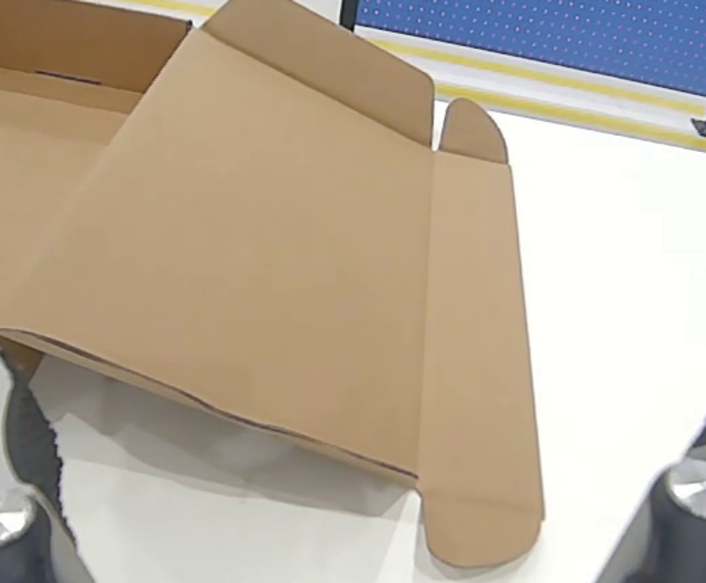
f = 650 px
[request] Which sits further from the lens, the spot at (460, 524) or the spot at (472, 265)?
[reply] spot at (472, 265)
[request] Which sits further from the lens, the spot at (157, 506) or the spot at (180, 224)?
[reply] spot at (180, 224)
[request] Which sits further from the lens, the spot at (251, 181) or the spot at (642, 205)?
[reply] spot at (642, 205)
